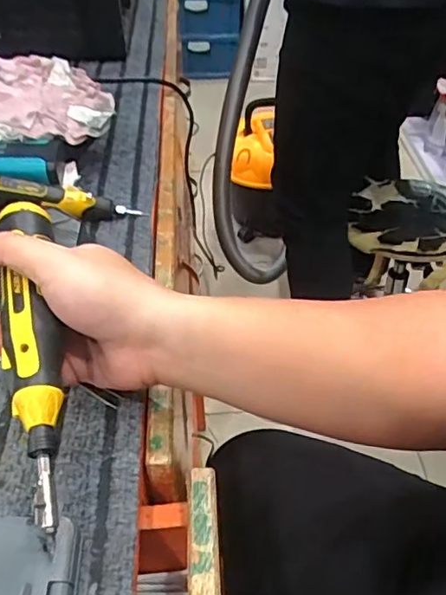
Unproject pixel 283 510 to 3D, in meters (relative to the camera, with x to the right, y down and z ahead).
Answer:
(0.056, 0.199, 0.508)

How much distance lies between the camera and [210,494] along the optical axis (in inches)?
13.57

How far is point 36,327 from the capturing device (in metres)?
0.34

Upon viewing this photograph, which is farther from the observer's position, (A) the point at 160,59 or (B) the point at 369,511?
(A) the point at 160,59

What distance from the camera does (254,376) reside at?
358 mm

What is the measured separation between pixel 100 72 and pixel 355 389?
2.329 ft

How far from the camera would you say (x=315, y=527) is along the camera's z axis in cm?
49.2

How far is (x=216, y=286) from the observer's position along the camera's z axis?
1539mm

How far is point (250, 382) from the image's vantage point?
14.13 inches

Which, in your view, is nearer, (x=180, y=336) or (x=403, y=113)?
(x=180, y=336)

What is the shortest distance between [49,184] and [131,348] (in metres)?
0.27

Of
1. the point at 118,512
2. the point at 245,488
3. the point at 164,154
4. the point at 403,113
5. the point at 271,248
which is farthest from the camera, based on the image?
the point at 271,248

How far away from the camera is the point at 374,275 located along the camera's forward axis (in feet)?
4.96

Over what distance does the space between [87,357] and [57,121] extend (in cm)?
31.3

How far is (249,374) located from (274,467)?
0.754ft

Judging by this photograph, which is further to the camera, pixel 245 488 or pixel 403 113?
pixel 403 113

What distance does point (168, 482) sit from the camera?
371 millimetres

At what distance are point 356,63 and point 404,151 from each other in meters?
1.35

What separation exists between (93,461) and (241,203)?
1.62 metres

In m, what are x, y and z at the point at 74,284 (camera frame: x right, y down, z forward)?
(-0.085, -0.006, 0.337)

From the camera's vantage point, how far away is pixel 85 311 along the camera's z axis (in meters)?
0.34

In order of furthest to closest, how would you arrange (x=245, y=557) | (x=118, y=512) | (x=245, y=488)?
(x=245, y=488) → (x=245, y=557) → (x=118, y=512)

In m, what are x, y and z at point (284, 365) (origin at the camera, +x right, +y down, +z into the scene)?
(0.040, 0.044, 0.360)
